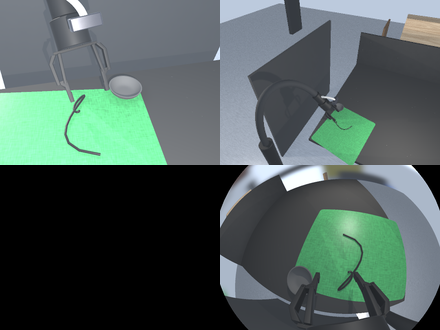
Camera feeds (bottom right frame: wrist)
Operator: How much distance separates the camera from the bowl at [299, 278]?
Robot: 0.183 meters
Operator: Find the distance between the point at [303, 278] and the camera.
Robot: 0.181 meters
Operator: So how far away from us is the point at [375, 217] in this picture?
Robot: 0.249 meters
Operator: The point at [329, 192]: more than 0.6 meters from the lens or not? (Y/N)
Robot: N
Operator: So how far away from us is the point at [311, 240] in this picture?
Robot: 0.238 meters
